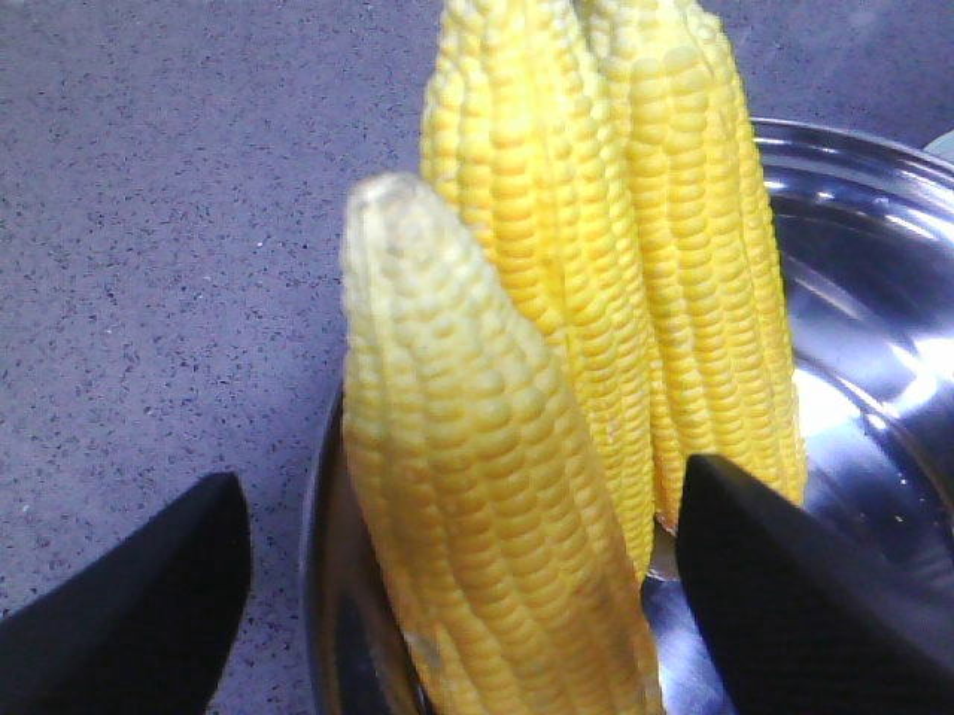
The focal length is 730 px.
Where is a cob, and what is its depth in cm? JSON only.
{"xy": [474, 468], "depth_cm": 11.7}
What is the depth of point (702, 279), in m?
0.178
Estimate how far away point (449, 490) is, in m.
0.119
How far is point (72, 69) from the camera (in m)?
0.386
